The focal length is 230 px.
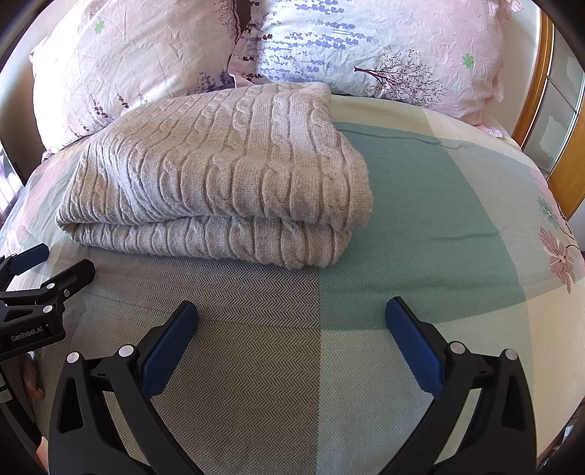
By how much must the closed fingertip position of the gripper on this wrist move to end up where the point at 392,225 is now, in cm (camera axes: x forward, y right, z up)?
(0.8, 6.5, 4.6)

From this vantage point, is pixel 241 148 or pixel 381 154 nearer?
pixel 241 148

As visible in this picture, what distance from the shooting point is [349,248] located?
0.129 meters

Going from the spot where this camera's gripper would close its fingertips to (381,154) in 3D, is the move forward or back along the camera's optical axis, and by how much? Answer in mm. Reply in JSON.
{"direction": "forward", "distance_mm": 56}

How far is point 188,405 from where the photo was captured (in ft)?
0.252

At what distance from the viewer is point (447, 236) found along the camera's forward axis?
134 millimetres

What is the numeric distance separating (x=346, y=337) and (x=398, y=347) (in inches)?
1.03

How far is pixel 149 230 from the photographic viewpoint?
0.121 meters

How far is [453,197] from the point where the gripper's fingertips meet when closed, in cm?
16.3

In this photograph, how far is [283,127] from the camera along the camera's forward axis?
0.119 m

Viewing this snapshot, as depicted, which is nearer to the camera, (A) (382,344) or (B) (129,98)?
(A) (382,344)

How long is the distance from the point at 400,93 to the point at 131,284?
0.374 meters

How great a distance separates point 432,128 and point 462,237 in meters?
0.185

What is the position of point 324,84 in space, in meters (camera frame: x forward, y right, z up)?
(0.171, 0.030, 0.143)

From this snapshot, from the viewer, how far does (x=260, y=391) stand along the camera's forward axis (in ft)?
0.280

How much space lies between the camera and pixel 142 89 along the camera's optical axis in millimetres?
227

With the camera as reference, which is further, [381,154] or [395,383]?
[381,154]

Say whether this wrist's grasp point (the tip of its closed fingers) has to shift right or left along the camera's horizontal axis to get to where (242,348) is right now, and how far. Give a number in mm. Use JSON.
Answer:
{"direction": "left", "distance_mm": 25}

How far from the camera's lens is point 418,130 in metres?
0.226

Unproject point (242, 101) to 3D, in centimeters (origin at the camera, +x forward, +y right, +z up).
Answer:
(14.1, -3.6, 10.3)

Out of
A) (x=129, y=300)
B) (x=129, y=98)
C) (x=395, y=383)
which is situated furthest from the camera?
(x=129, y=98)

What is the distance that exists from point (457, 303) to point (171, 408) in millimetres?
167

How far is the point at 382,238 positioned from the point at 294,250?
0.192ft

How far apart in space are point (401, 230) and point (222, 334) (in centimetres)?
12.3

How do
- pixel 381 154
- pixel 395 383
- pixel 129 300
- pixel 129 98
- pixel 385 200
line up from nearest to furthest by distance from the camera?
pixel 395 383
pixel 129 300
pixel 385 200
pixel 381 154
pixel 129 98

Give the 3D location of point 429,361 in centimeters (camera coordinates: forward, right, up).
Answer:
(6.0, 4.9, -4.3)

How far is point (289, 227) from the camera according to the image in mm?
110
